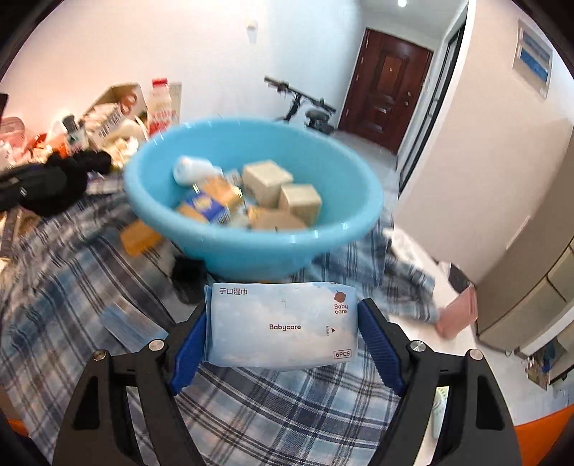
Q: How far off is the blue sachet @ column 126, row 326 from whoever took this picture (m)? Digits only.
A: 0.161
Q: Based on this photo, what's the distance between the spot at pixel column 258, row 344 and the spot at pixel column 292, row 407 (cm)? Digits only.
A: 13.1
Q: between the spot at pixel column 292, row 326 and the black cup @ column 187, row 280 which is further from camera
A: black cup @ column 187, row 280
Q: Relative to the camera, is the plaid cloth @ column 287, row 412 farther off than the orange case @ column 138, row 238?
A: Nope.
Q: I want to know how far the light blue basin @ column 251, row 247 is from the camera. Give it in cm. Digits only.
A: 14.0
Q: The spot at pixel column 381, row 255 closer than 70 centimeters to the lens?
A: Yep.
